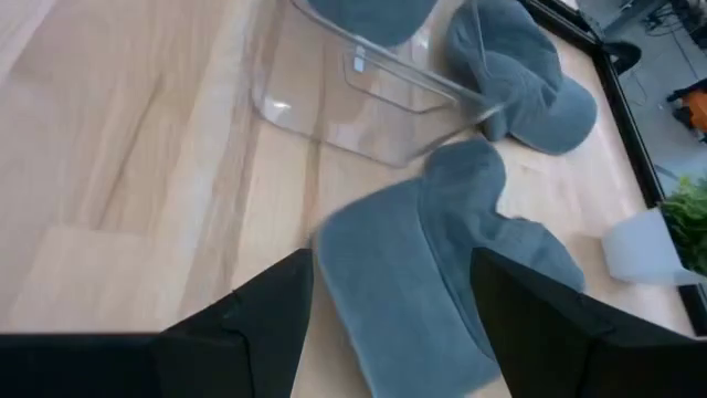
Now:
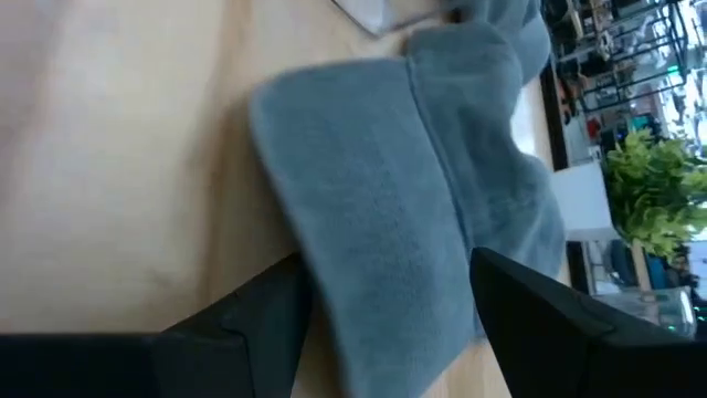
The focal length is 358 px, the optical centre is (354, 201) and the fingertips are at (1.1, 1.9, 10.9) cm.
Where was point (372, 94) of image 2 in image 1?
[386, 215]
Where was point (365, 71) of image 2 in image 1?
[386, 196]
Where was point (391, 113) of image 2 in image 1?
[399, 223]
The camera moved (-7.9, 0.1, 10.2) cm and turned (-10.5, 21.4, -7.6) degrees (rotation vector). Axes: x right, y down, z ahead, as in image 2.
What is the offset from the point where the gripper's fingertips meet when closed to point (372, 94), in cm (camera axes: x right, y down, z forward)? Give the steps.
Same point in image 1: (386, 215)
Lens distortion: small
Corrected for the turn = (386, 215) rotated by (10.5, -21.4, 7.6) degrees = (251, 143)
Disparity in x = 251 − 372 = -121 px
Pixels from centre = 251 − 354 = -103 px
Depth = (focal length × move right − pixels from centre × move ahead) ÷ disparity = (358 × (-7.9) − (-103) × 10.2) ÷ (-121) = (-2828.2 − (-1050.6)) ÷ (-121) = -1777.6 ÷ (-121) = 14.7 cm
Right of the camera = (x − centre x) × depth ÷ focal length = (372 − 354) × 14.7 ÷ 358 = 0.7 cm
Down from the camera = (y − centre y) × depth ÷ focal length = (94 − 201) × 14.7 ÷ 358 = -4.4 cm
From the fingertips = (right, down, depth) − fingertips = (0.7, -4.4, 14.7) − (1.1, 1.9, 10.9) = (-0.4, -6.3, 3.8) cm
If I closed now, would that point be between the fingertips? no
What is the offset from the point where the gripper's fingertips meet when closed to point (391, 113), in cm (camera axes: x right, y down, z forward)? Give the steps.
Same point in image 1: (399, 223)
Lens distortion: small
Corrected for the turn = (399, 223) rotated by (10.5, -21.4, 7.6) degrees = (264, 153)
Disparity in x = 264 − 391 = -127 px
Pixels from centre = 264 − 354 = -90 px
Depth = (focal length × move right − pixels from centre × move ahead) ÷ disparity = (358 × (-7.9) − (-90) × 10.2) ÷ (-127) = (-2828.2 − (-918)) ÷ (-127) = -1910.2 ÷ (-127) = 15.0 cm
Right of the camera = (x − centre x) × depth ÷ focal length = (391 − 354) × 15.0 ÷ 358 = 1.6 cm
Down from the camera = (y − centre y) × depth ÷ focal length = (113 − 201) × 15.0 ÷ 358 = -3.7 cm
From the fingertips = (right, down, depth) − fingertips = (1.6, -3.7, 15.0) − (1.1, 1.9, 10.9) = (0.5, -5.6, 4.1) cm
If I closed now, would that point be between the fingertips? no
